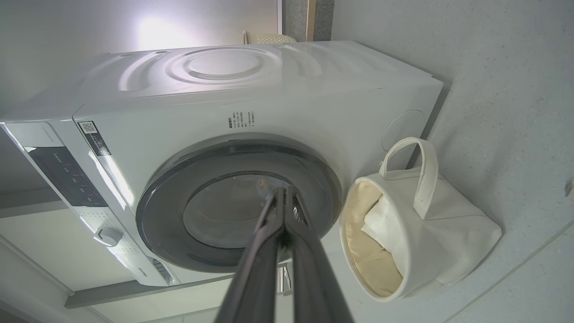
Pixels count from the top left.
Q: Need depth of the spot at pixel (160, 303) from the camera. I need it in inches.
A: 79.6 inches
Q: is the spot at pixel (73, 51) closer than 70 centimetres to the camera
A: no
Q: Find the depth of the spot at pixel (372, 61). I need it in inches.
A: 22.0 inches
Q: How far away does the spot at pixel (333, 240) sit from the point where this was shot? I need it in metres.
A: 0.743 metres
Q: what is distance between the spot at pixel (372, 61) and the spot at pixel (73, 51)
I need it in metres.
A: 1.285 metres
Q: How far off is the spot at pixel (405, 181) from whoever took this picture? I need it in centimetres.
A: 44.7 centimetres
